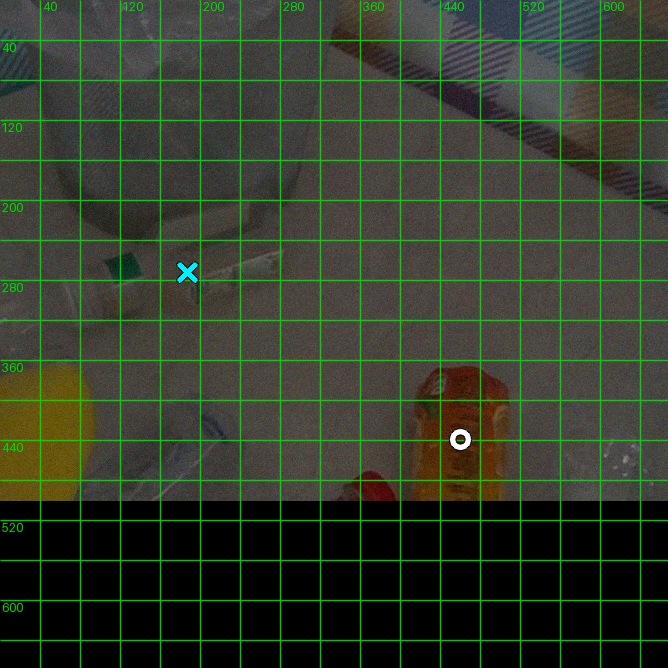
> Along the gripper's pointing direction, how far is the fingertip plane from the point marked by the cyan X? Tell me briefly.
Roughly 30.5 cm.
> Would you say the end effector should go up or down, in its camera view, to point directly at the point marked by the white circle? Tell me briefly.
Needs to go down.
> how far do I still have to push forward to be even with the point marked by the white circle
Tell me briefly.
Around 19.5 cm forward.
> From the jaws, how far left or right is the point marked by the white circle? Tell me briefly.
Best guess: 3.4 cm to the right.
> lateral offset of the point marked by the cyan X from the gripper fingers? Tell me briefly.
About 15.5 cm to the left.
